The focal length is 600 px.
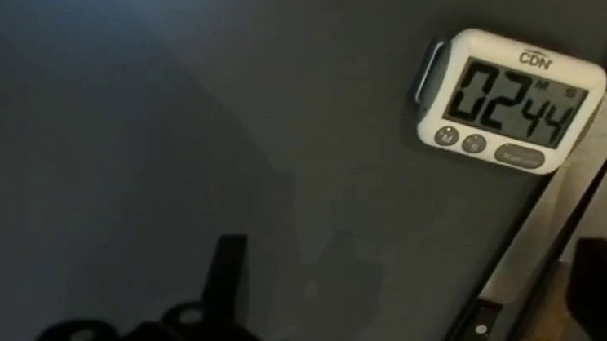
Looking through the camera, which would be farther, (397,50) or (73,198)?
(73,198)

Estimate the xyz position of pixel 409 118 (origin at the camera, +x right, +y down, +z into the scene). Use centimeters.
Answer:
(5.8, -2.8, 33.0)

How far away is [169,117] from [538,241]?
0.227 meters

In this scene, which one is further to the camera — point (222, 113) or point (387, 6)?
point (222, 113)

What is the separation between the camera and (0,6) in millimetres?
312

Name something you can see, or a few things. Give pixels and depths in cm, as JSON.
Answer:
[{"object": "white timer", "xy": [513, 100], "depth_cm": 29.8}, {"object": "dark panel", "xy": [110, 160], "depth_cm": 35.1}]

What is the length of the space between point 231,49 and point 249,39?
11mm

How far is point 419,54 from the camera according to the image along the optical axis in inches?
12.34

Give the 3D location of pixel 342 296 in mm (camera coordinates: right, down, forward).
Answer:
(25, 83, 391)

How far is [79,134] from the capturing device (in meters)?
0.344

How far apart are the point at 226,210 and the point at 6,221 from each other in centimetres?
14.2

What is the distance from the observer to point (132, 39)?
316 millimetres

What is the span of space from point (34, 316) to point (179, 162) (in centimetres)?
17.1

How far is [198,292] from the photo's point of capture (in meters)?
0.396

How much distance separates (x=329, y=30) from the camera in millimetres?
310

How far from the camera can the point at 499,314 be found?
1.264ft

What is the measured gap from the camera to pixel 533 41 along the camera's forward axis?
0.307m
